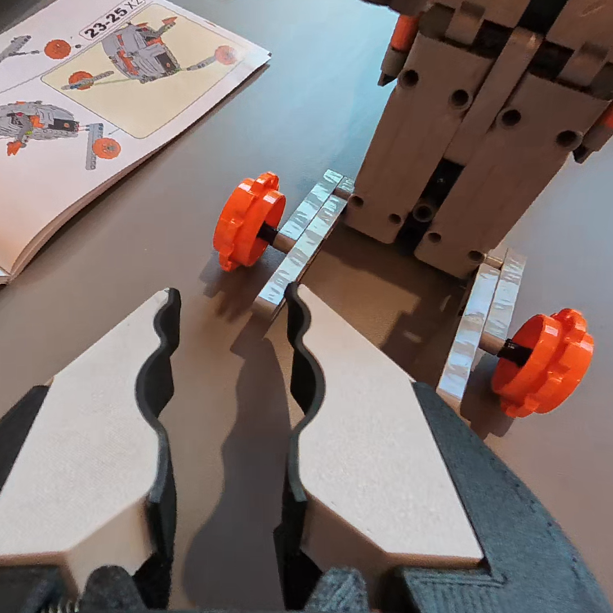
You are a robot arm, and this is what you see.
How much farther the spot at pixel (388, 13) is than the spot at pixel (186, 416) from the camera: 13.7 centimeters.
In camera coordinates, the spot at pixel (270, 367) has a depth of 17.1 centimeters.
Of the spot at pixel (213, 471) and the spot at pixel (79, 430), the shallower in depth is the spot at pixel (79, 430).
The Euclidean distance from the spot at pixel (79, 430) to the spot at pixel (270, 367) measures 9.9 centimeters.
From where the picture was taken, the spot at pixel (492, 546) is about 6.7 centimeters away.
In this image, the depth of the spot at pixel (162, 259) is roughly 18.6 centimeters.
